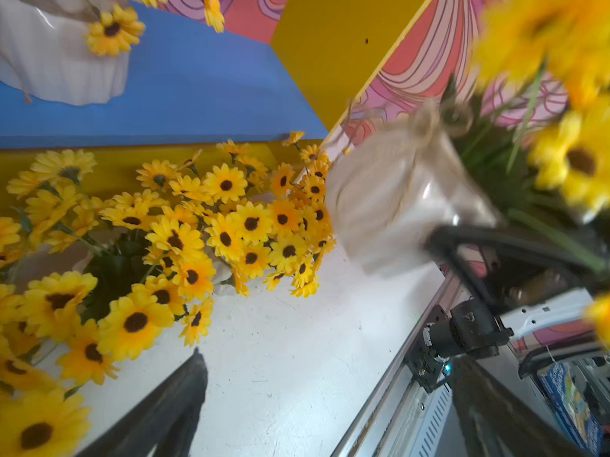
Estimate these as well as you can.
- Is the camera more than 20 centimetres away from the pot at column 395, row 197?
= No
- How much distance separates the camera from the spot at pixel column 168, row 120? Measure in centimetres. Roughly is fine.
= 26
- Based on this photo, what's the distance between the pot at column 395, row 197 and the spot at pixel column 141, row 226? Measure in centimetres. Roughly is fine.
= 19
